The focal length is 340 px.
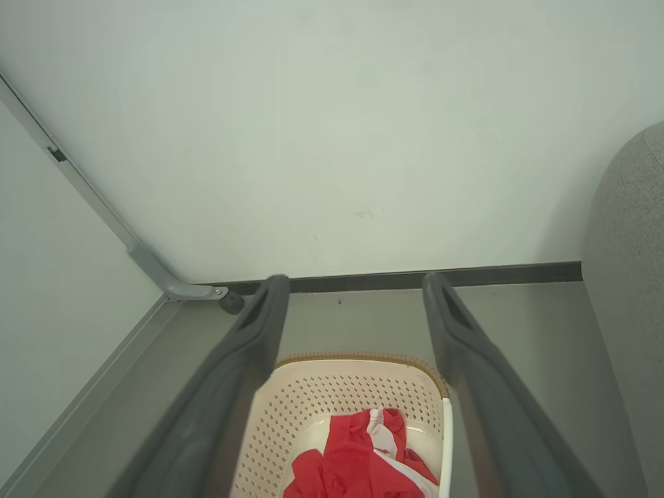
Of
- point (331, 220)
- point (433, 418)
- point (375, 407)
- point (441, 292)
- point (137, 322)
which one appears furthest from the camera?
point (137, 322)

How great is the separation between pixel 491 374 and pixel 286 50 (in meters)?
0.55

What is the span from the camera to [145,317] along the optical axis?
3.028 feet

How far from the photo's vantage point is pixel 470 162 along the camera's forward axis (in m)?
0.52

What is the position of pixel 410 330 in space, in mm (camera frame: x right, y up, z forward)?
(157, -164, 649)

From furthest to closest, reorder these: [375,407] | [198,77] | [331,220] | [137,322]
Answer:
1. [137,322]
2. [331,220]
3. [198,77]
4. [375,407]

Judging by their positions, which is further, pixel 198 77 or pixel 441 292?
pixel 198 77

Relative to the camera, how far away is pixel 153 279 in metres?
0.94

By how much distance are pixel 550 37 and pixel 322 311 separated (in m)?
0.64

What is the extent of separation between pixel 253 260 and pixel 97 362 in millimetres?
427

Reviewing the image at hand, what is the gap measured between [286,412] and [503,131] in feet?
1.80

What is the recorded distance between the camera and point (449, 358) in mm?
81

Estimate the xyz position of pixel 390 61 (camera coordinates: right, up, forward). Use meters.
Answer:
(0.081, 0.257, 0.474)

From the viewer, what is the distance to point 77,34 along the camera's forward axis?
2.004 ft

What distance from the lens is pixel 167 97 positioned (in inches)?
25.00

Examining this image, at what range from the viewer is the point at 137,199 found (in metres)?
0.84

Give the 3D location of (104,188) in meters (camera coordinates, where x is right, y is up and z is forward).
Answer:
(-0.531, 0.140, 0.851)

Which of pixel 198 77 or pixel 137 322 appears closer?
pixel 198 77

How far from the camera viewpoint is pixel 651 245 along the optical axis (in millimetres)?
273

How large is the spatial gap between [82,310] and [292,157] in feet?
1.98

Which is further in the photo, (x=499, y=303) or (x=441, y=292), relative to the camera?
(x=499, y=303)

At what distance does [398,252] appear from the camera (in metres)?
0.69

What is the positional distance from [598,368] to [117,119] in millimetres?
957
